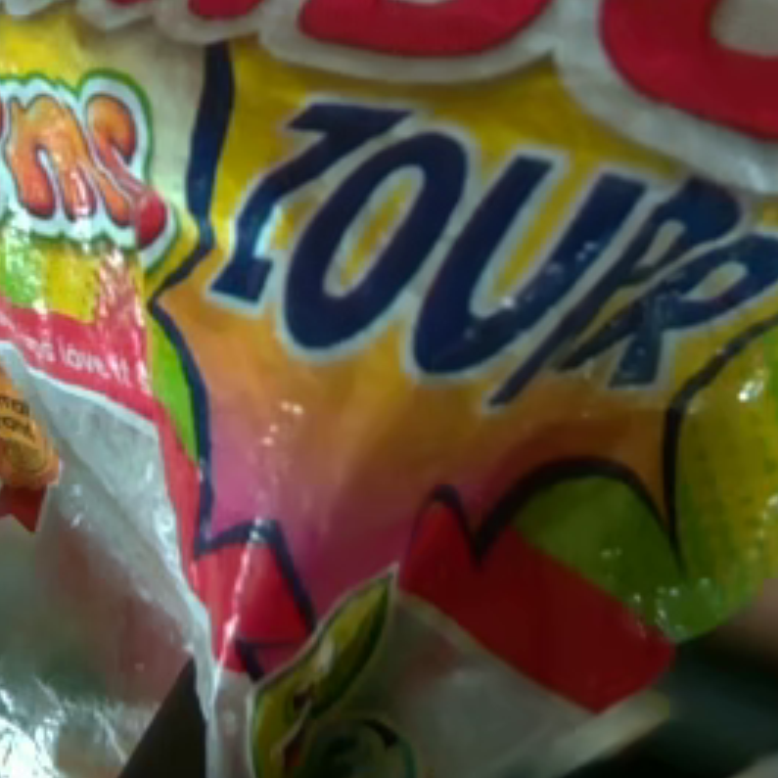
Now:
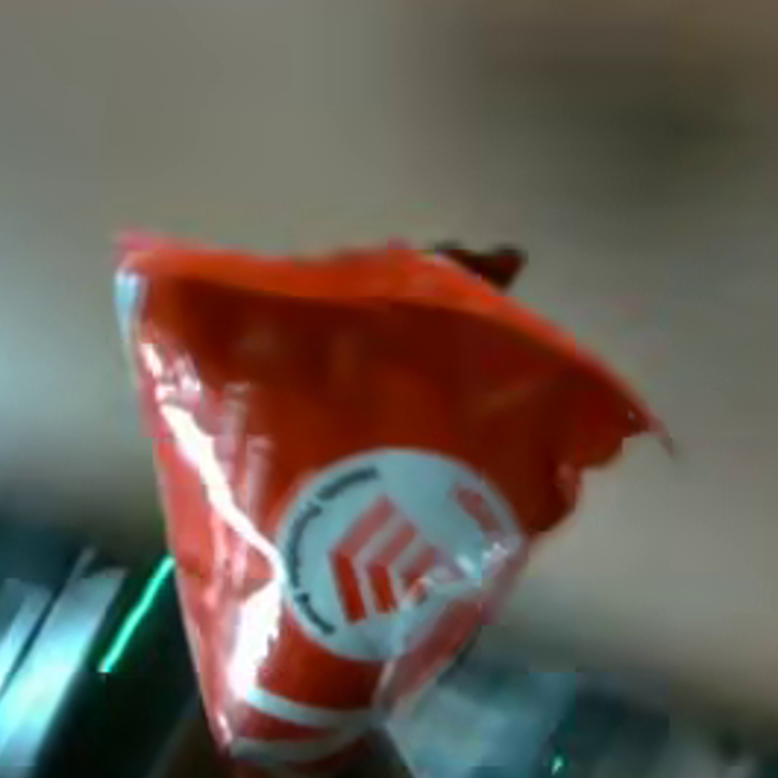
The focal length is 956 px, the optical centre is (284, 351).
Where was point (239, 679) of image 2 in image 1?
moved
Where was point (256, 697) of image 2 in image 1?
moved
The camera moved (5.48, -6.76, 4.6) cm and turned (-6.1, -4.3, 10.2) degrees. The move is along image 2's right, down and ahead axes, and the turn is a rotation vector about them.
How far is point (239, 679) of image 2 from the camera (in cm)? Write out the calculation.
Same point in image 1: it moved, so can't triangulate
Depth ≈ 6.8 cm
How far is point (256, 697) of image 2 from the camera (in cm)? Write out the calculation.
Same point in image 1: it moved, so can't triangulate
Depth ≈ 6.7 cm
